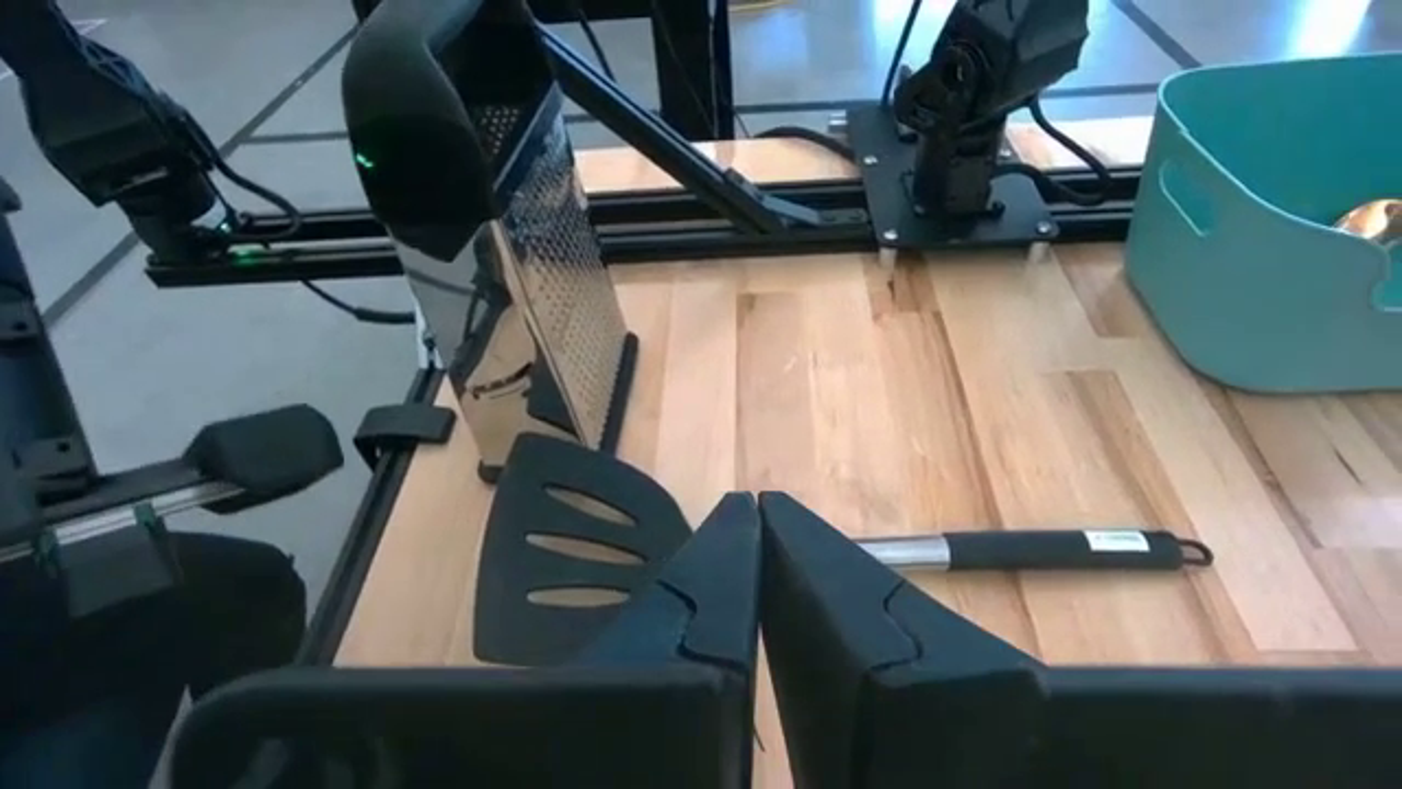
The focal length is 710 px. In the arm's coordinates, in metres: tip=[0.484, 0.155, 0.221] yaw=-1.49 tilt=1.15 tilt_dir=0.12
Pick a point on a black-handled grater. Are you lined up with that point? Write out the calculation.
Black-handled grater: pixel (515, 288)
Going straight down, the gripper lands: below the image
Error right in the image ≈ -0.099 m
Error up in the image ≈ 0.193 m
Image right, in the arm's axes = (cos(yaw), sin(yaw)) = (cos(-1.49), sin(-1.49)) = (0.081, -0.997)
Image up, in the arm's axes = (-sin(yaw), cos(yaw)) = (0.997, 0.081)
Move = error right × image right + error up × image up = -0.099 × (0.081, -0.997) + 0.193 × (0.997, 0.081) = (0.184, 0.114) m
Goal = tip + move = (0.484, 0.155) + (0.184, 0.114) = (0.668, 0.269) m
Distance to move = √(0.184² + 0.114²) = 0.216 m
Lined up (within 0.02 m)? 0.216 ≥ 0.02, so no
